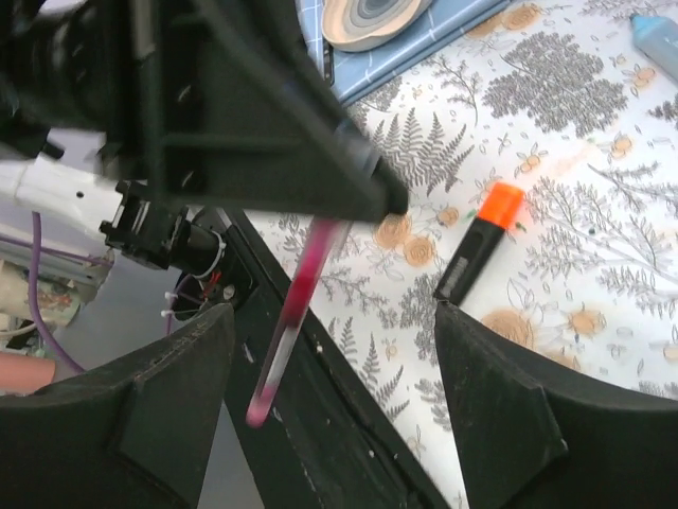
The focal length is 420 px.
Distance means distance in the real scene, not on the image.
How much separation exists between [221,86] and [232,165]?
0.027 meters

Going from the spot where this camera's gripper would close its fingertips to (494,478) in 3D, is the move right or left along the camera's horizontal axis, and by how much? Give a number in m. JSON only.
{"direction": "right", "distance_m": 0.036}

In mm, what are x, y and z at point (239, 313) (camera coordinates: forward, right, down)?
(494, -118, 64)

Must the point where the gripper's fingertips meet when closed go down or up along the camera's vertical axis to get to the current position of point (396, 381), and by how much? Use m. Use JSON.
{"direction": "down", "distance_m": 0.080}

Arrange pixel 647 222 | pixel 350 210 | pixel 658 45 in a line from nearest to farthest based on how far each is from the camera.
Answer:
pixel 350 210 → pixel 647 222 → pixel 658 45

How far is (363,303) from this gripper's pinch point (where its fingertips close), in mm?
239

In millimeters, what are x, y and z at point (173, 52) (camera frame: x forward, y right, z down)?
(137, -55, -69)

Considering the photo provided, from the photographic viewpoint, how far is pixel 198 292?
1.825ft

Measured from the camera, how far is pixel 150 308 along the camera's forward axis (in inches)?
24.55

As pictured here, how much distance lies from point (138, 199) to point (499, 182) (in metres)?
0.362

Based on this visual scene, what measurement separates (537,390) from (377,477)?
286mm

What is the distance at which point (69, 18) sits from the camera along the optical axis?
0.549ft

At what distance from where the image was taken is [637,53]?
1.032 ft

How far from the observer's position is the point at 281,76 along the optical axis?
0.435ft

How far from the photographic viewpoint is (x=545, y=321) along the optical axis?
0.286 m

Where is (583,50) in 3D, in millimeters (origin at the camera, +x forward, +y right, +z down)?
(343, 203, -174)

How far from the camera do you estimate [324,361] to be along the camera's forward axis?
15.43 inches

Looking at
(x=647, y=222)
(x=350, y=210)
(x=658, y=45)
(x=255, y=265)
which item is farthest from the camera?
(x=255, y=265)

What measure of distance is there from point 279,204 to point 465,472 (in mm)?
101

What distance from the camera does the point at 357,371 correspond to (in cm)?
36.3

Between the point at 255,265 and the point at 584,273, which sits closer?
the point at 584,273

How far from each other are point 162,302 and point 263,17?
0.537 metres

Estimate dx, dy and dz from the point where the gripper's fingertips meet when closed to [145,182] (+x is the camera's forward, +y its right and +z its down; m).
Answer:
(0.004, -0.070, -0.047)

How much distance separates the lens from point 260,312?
47.2 cm

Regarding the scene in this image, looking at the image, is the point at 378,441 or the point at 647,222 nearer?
the point at 647,222

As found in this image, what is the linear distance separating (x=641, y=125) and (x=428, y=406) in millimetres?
255

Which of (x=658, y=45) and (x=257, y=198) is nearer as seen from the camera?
(x=257, y=198)
